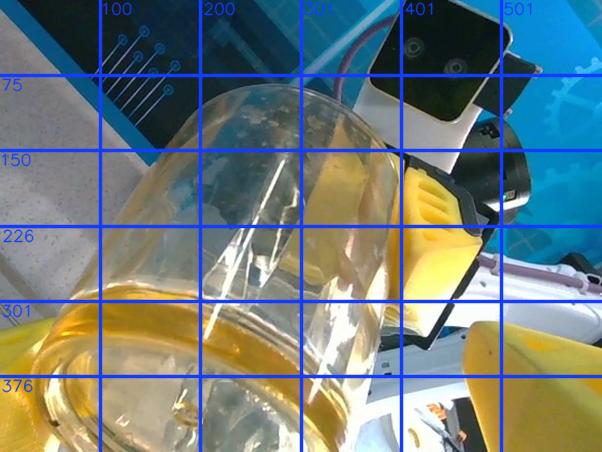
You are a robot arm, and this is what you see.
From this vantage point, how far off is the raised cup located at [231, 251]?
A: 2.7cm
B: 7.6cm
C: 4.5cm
B
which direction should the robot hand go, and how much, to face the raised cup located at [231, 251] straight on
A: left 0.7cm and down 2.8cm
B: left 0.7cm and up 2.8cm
B
